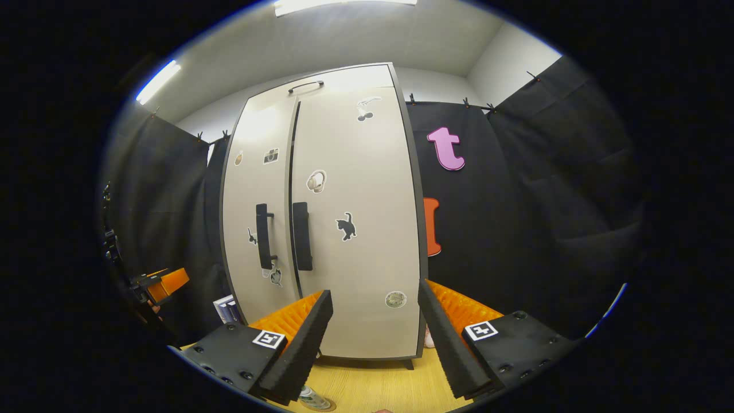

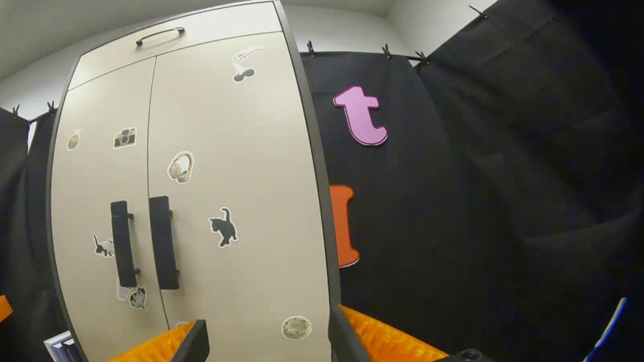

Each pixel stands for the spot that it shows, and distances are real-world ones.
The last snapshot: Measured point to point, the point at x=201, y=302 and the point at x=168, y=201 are 18 cm apart.
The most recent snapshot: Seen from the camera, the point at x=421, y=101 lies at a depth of 106 cm.
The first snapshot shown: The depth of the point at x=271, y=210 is 39 cm.
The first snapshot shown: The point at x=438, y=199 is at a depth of 88 cm.
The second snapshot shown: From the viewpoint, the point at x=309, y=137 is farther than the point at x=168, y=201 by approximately 7 cm.
